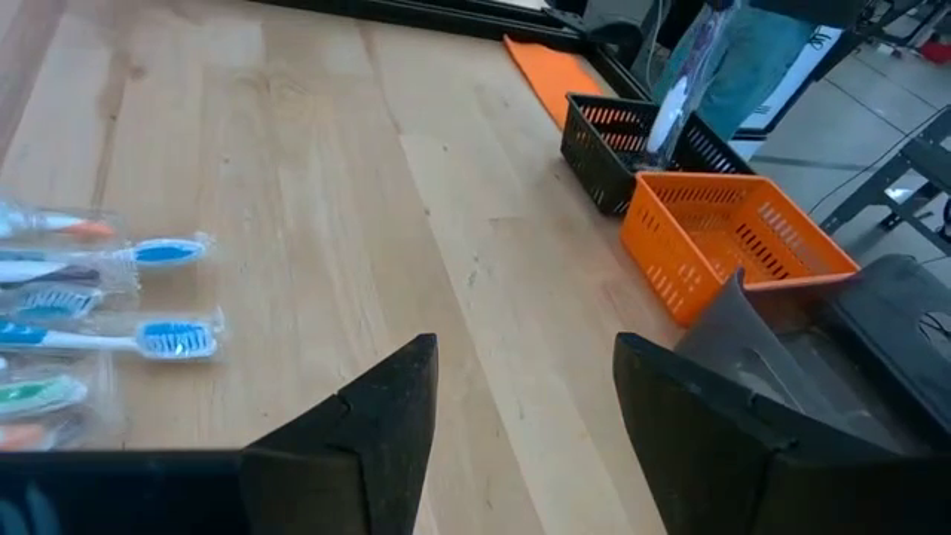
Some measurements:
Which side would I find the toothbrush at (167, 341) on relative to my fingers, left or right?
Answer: left
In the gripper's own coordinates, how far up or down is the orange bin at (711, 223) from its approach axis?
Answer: 5.6 cm down
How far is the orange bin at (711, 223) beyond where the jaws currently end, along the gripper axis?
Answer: 31.4 cm
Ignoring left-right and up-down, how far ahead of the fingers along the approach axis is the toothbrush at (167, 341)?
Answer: 8.7 cm
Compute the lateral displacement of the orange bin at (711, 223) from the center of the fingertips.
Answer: 19.5 cm right
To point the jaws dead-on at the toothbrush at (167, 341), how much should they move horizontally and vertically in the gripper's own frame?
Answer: 14.6 cm left, then 4.7 cm down
